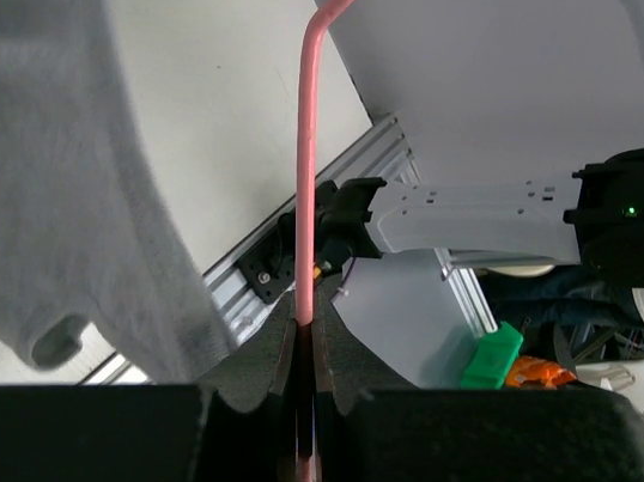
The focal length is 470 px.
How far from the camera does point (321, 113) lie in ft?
2.26

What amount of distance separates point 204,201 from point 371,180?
0.19 metres

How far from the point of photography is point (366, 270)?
719 millimetres

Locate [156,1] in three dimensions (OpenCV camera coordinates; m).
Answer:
(-0.182, -0.262, 0.508)

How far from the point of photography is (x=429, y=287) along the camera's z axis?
0.84 metres

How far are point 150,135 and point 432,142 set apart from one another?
484 mm

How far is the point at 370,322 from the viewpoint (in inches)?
28.20

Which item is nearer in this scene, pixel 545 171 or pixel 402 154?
pixel 545 171

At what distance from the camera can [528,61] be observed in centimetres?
64.1

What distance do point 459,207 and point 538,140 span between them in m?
0.35

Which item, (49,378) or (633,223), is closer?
(633,223)

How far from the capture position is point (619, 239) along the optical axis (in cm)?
33.9

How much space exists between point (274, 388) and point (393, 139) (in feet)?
2.50

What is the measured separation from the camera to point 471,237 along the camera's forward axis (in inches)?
16.94

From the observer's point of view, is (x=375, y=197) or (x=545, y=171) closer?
(x=375, y=197)

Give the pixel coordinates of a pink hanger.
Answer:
(305,177)

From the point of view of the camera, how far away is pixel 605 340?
2.58 metres

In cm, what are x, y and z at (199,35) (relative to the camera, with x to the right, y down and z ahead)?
(-14.4, -24.1, 54.4)
